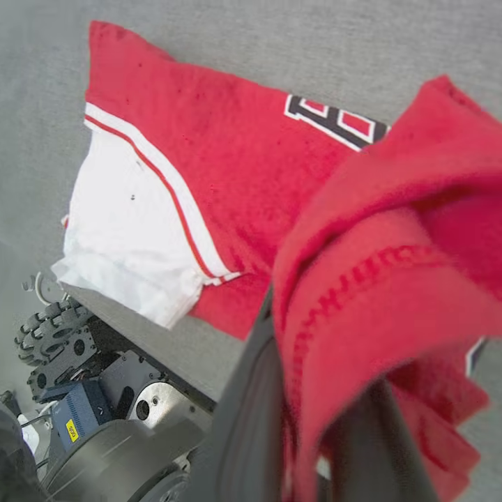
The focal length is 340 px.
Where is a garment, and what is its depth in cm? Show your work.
Pixel: (191, 140)
Edge pixels: (148, 319), (238, 77)
Span in pixels = sqrt((238 - 148)^2 + (319 - 77)^2) = 258 px
Real span ≈ 16.2 cm
Distance = focal length * real span / span in pixels = 340 * 16.2 / 258 = 21.3 cm
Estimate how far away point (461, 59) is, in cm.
16.8
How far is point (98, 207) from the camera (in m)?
0.238
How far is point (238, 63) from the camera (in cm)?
21.1
